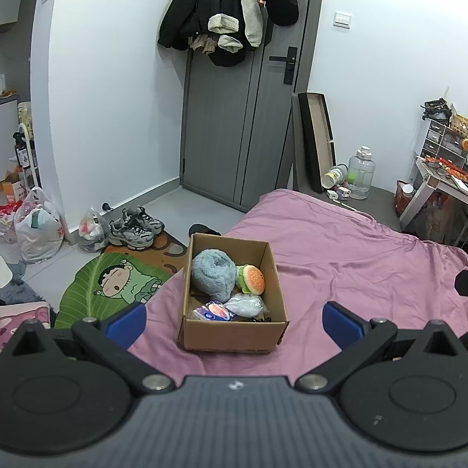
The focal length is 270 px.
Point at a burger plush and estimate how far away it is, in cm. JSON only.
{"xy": [249, 277], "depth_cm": 50.0}
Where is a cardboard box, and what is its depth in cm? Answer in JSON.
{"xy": [197, 335], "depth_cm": 38.5}
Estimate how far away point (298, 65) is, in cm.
114.5
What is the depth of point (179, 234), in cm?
147.9
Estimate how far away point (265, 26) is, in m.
1.092
